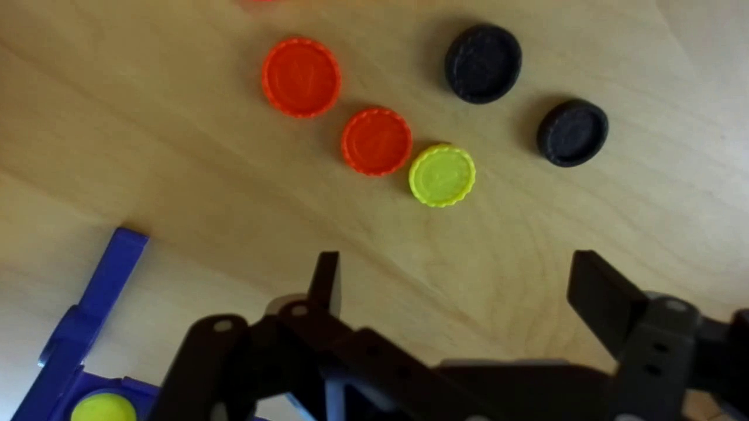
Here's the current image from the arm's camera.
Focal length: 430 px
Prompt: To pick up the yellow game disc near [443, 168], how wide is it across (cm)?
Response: The yellow game disc near [443, 168] is approximately 3.2 centimetres in width.

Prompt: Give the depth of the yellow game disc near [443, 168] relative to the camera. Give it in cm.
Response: The depth of the yellow game disc near [443, 168] is 20.4 centimetres.

